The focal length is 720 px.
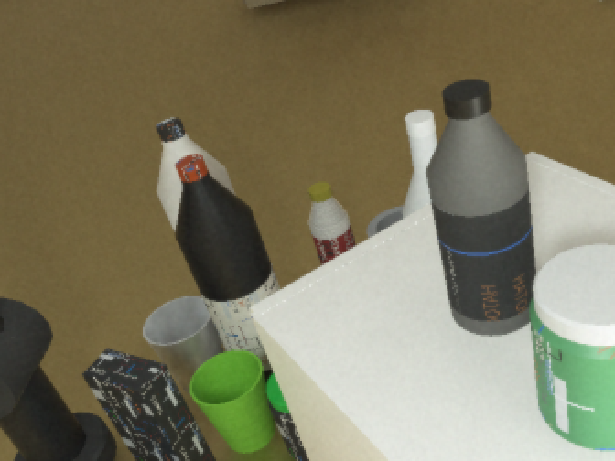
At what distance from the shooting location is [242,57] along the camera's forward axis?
193.0 centimetres

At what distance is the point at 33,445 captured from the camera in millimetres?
807

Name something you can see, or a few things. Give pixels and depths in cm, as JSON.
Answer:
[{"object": "bottle", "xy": [482, 214], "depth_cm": 45.8}, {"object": "cup", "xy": [242, 414], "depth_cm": 77.7}]

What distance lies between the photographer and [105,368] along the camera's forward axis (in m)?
0.756

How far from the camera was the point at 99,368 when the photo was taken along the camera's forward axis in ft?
2.488

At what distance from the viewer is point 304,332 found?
1.892 feet

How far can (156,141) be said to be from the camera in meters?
1.612

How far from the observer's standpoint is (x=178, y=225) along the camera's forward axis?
0.785 meters

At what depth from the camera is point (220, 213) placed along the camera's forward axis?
2.511 ft

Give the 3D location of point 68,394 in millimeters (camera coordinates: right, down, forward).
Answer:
(-320, 221, 991)
